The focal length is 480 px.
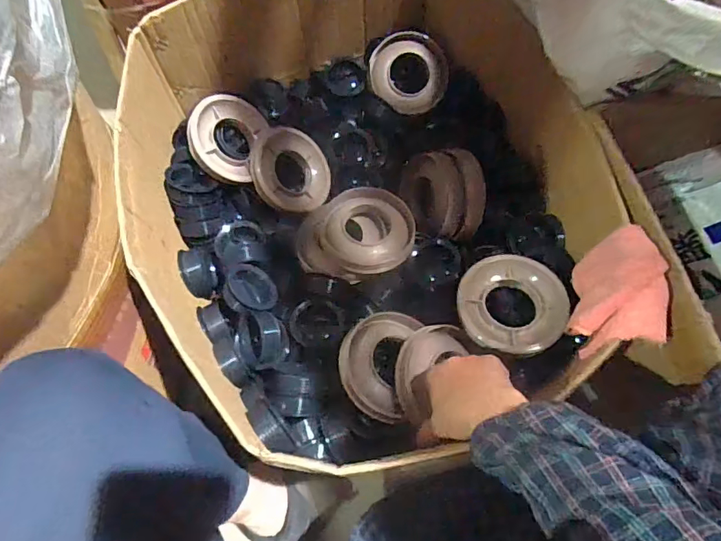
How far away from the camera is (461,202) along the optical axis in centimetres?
64.0

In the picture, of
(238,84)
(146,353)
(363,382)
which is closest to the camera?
(363,382)

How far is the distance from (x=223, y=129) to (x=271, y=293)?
0.26 m

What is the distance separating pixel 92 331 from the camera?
50.3cm

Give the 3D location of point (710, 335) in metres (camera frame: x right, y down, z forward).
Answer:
(0.331, 0.062, 0.458)

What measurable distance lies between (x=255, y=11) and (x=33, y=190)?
0.52 metres

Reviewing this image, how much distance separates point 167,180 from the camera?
0.66 m

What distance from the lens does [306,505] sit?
2.247 ft

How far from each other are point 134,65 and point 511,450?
607mm

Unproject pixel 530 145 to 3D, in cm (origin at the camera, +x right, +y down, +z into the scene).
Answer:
(24.0, -17.7, 68.4)

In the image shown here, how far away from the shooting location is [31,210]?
315mm

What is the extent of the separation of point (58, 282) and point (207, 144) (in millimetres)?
300

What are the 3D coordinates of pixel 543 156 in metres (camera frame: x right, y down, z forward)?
(0.249, -0.154, 0.657)

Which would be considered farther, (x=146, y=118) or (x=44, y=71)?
(x=146, y=118)

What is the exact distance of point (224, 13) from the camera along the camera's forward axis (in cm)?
68.7

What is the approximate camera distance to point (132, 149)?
0.58 m

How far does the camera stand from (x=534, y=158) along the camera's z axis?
0.68m

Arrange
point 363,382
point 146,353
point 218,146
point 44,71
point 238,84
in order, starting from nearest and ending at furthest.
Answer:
point 44,71
point 363,382
point 146,353
point 218,146
point 238,84

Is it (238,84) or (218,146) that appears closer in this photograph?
(218,146)

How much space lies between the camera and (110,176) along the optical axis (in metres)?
0.52

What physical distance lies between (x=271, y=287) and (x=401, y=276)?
0.568 ft

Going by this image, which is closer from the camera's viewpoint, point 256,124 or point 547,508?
point 547,508

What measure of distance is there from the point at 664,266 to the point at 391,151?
42.6cm
